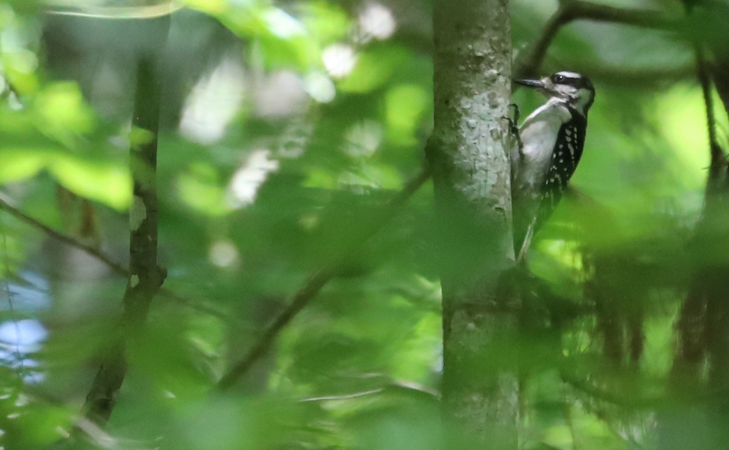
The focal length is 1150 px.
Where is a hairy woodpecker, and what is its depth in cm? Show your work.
Pixel: (547, 151)
Endpoints: (517, 260), (571, 72)
Apparent size = sqrt((571 - 517)**2 + (260 - 72)**2) = 196 px
Physical size ~ 19.5 cm
Depth = focal length * physical size / apparent size = 1150 * 19.5 / 196 = 114.4 cm
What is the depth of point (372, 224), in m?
0.611
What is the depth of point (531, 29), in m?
0.888
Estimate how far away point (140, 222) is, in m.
0.762
